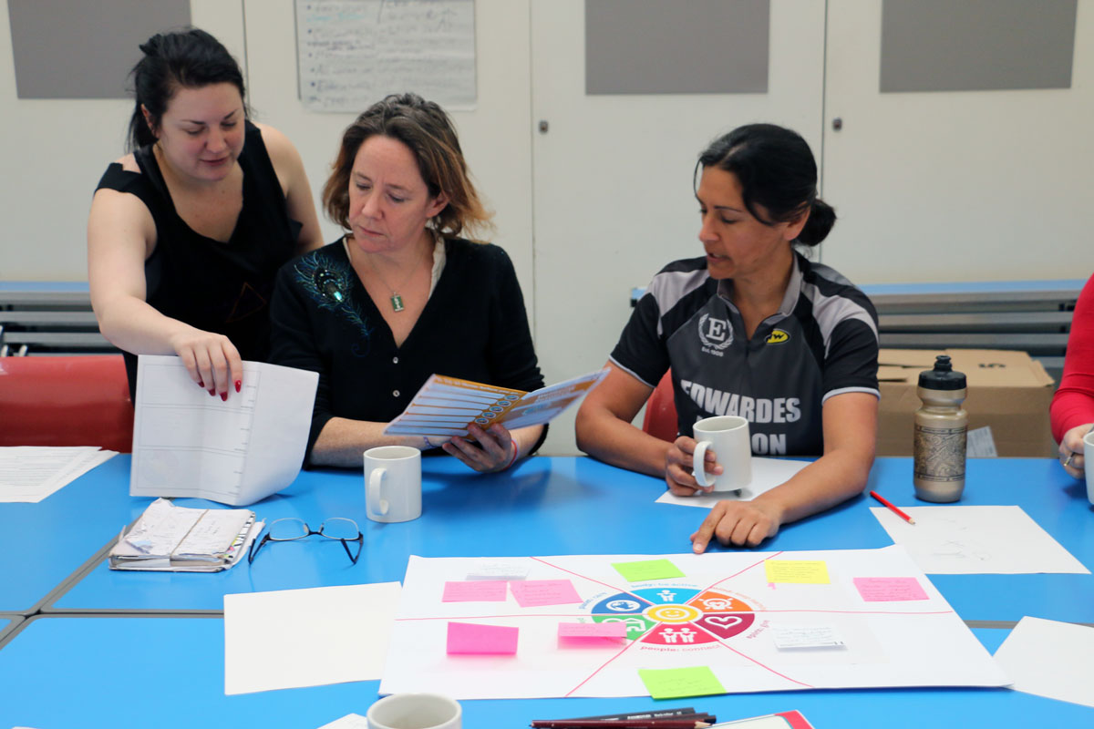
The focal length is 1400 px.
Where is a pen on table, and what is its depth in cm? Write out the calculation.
Pixel: (640, 715)
Edges: (543, 719), (704, 713)
Apparent span = sqrt((704 - 543)^2 + (719 - 713)^2) = 161 px
Physical span ≈ 16.1 cm
Depth = focal length * physical span / apparent span = 1400 * 16.1 / 161 = 140.0 cm
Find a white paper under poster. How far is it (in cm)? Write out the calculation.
Pixel: (682, 625)
Edges: (393, 634), (962, 625)
Apparent span = sqrt((962 - 393)^2 + (634 - 625)^2) = 569 px
Physical span ≈ 63.6 cm
Depth = focal length * physical span / apparent span = 1400 * 63.6 / 569 = 156.5 cm
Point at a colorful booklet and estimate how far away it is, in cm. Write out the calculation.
Pixel: (485, 405)
Edges: (388, 424), (605, 376)
Apparent span = sqrt((605 - 388)^2 + (424 - 376)^2) = 222 px
Physical span ≈ 30.9 cm
Depth = focal length * physical span / apparent span = 1400 * 30.9 / 222 = 194.9 cm
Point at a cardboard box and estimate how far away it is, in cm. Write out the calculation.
Pixel: (985, 404)
Edges: (882, 390), (1046, 405)
Apparent span = sqrt((1046 - 882)^2 + (405 - 390)^2) = 165 px
Physical span ≈ 36.2 cm
Depth = focal length * physical span / apparent span = 1400 * 36.2 / 165 = 307.2 cm
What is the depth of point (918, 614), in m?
1.583
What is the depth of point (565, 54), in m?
3.511
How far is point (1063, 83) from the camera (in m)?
3.452
